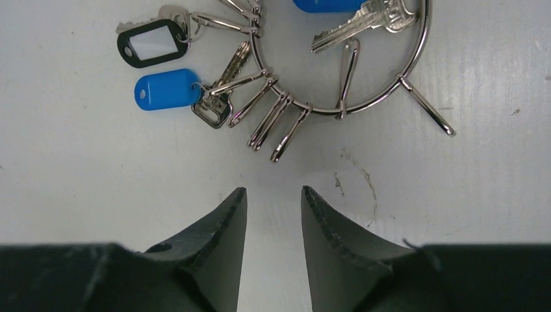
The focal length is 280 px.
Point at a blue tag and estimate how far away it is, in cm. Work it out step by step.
Location: (167, 90)
Edge pixels: (164, 72), (170, 107)
Size in pixels = √((170 − 164)² + (107 − 72)²) = 36 px
Real size ≈ 2.1 cm
Distance = focal length × real size / size in pixels = 280 × 2.1 / 36 = 16.3 cm
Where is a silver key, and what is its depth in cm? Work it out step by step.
Location: (215, 103)
Edge pixels: (206, 121), (247, 41)
Size in pixels = √((247 − 206)² + (121 − 41)²) = 90 px
Real size ≈ 5.4 cm
Distance = focal length × real size / size in pixels = 280 × 5.4 / 90 = 16.8 cm
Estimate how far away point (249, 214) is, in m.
0.18
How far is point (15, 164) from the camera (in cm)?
24.9
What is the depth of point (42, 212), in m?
0.26
